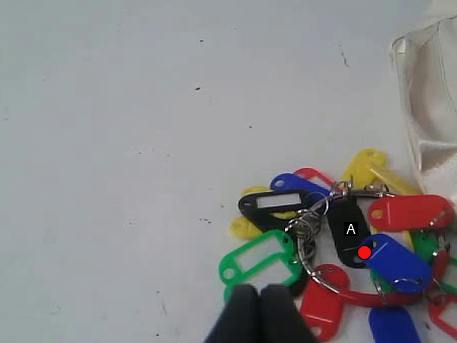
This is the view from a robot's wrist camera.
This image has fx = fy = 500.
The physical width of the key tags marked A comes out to twenty-two millimetres.
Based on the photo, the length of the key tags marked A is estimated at forty-four millimetres.
